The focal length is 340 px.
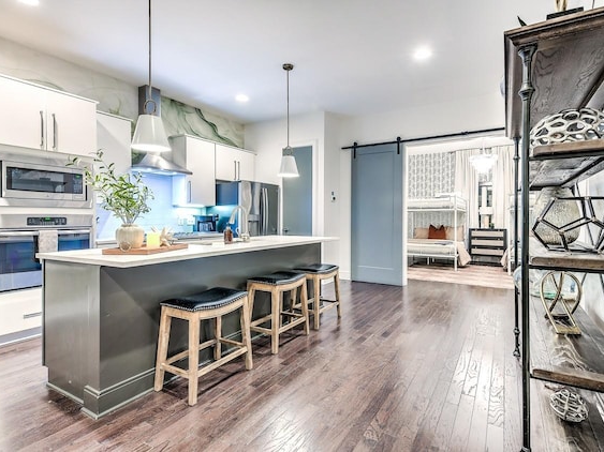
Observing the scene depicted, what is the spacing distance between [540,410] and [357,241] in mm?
4059

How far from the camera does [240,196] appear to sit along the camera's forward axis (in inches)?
203

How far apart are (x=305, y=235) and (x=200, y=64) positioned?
2908 mm

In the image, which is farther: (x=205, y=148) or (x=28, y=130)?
(x=205, y=148)

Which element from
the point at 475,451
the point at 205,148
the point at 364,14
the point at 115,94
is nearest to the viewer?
the point at 475,451

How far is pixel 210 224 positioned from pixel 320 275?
2.53m

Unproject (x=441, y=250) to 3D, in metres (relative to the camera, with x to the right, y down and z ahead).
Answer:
(3.00, 0.52, 7.22)

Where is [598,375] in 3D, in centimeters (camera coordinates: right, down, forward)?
(103, 52, 115)

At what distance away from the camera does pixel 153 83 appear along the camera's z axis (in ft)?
14.4

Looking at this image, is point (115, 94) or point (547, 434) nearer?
point (547, 434)

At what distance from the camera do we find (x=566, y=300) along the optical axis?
6.38ft

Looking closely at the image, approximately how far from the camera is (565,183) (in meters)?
1.99

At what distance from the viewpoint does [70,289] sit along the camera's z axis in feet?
6.84

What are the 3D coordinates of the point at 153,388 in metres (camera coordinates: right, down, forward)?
(-0.94, 1.03, 2.20)

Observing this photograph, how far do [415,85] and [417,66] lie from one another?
556 mm

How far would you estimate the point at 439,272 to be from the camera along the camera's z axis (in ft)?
22.5

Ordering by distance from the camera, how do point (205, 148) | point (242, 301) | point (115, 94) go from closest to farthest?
point (242, 301) < point (115, 94) < point (205, 148)

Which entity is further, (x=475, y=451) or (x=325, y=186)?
(x=325, y=186)

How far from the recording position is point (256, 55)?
3.63 meters

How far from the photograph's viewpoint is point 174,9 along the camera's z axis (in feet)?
9.26

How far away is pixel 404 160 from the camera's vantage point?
5.39m

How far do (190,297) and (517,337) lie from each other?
2.46m

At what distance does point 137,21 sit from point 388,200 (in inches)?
160
